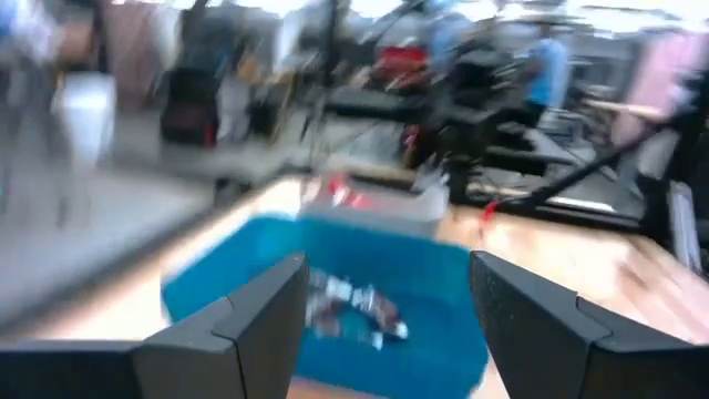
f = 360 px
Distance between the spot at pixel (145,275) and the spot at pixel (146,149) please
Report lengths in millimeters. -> They're about 4192 millimeters apart.
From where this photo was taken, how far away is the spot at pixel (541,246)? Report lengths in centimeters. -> It's 56.6 centimeters away.
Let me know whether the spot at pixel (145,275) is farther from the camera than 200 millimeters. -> yes
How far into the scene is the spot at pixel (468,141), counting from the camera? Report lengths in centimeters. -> It's roughly 66.9 centimeters from the lens.
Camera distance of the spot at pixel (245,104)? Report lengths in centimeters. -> The camera is 419.1 centimeters from the spot at pixel (245,104).
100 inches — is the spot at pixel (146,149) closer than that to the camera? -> no
